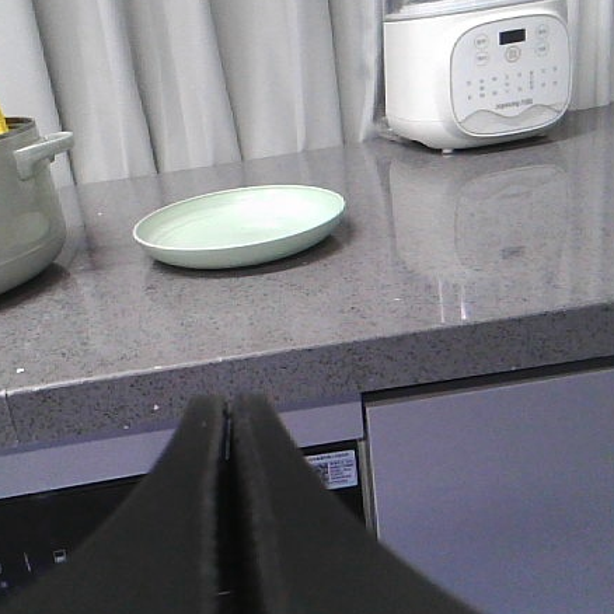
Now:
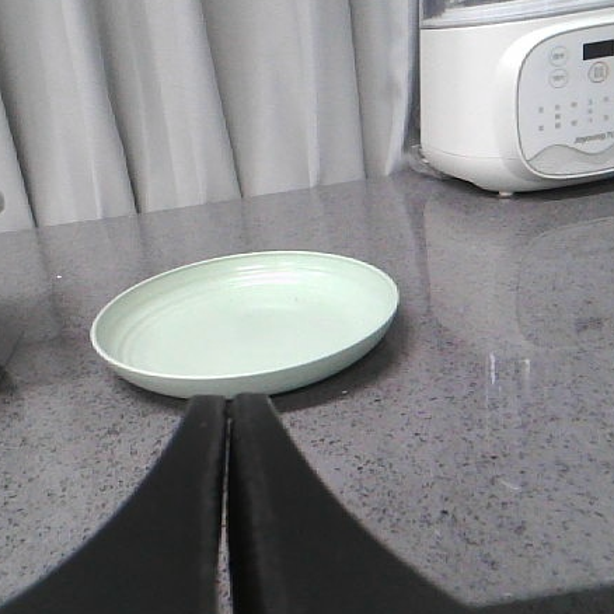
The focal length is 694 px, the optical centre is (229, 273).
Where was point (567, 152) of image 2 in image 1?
[489, 115]
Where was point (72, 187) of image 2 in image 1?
[104, 151]
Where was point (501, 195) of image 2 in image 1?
[443, 152]
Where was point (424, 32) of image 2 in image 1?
[385, 25]
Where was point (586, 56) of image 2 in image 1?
[502, 42]
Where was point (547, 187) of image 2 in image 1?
[477, 144]
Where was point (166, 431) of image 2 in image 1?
[186, 285]
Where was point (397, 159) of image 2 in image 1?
[368, 128]
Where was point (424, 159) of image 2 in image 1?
[389, 128]
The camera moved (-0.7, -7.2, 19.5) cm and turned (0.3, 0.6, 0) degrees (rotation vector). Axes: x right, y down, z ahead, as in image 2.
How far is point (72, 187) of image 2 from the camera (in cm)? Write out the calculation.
Same point in image 1: (104, 151)
Lens distortion: small
Corrected for the turn = (104, 151) rotated by (-0.3, -0.6, 0) degrees = (97, 155)
Disparity in y = 155 - 187 = -32 px
Pixels from centre = 155 - 273 = -118 px
Depth = (focal length * move down - pixels from centre * move ahead) / disparity = (694 * (-7.2) - (-118) * 19.5) / (-32) = (-4996.8 - (-2301)) / (-32) = -2695.8 / (-32) = 84.2 cm
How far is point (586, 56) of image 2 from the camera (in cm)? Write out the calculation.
Same point in image 1: (502, 42)
Lens distortion: small
Corrected for the turn = (502, 42) rotated by (-0.3, -0.6, 0) degrees = (493, 47)
Disparity in x = 493 - 586 = -93 px
Pixels from centre = 493 - 229 = 264 px
Depth = (focal length * move right - pixels from centre * move ahead) / disparity = (694 * (-0.7) - 264 * 19.5) / (-93) = (-485.8 - 5148) / (-93) = -5633.8 / (-93) = 60.6 cm
